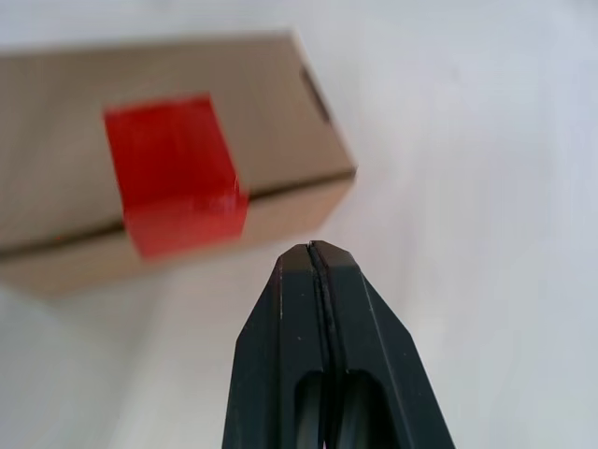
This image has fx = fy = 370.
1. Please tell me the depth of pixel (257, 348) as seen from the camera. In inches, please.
2.4 inches
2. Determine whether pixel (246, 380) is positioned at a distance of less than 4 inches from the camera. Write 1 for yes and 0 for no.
1
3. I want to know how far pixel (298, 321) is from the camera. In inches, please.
2.5 inches
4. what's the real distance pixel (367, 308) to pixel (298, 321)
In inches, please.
0.5 inches
